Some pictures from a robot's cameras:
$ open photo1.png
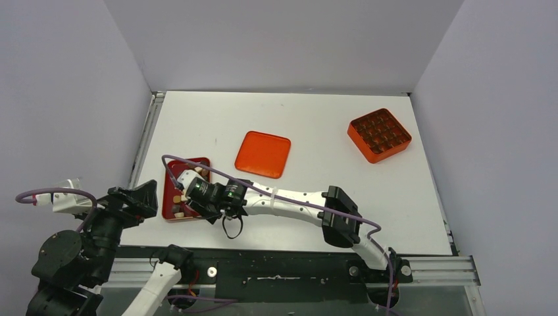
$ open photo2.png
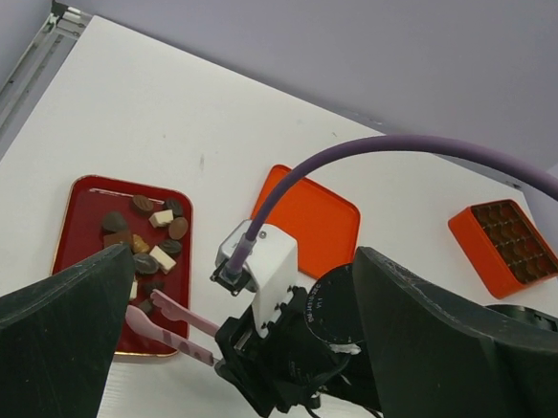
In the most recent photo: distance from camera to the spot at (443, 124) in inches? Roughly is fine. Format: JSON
{"estimate_in": 39}
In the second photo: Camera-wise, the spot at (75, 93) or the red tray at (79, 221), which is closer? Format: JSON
{"estimate": "red tray at (79, 221)"}
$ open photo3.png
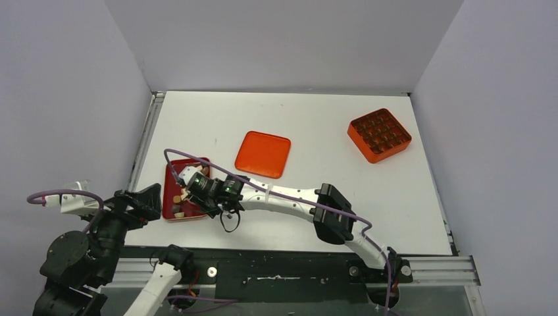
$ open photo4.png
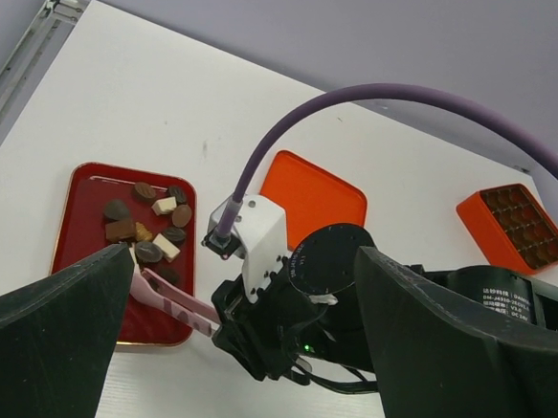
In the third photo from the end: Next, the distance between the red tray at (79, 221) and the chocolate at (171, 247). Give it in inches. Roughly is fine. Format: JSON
{"estimate_in": 5}
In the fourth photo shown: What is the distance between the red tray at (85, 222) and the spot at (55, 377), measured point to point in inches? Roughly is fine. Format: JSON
{"estimate_in": 18}
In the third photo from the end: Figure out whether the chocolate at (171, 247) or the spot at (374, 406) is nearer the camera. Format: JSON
{"estimate": "spot at (374, 406)"}
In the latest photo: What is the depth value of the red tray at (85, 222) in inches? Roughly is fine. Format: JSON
{"estimate_in": 20}
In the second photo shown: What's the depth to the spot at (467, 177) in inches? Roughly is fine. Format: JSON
{"estimate_in": 40}
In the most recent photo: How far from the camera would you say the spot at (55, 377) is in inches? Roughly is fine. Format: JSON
{"estimate_in": 4}
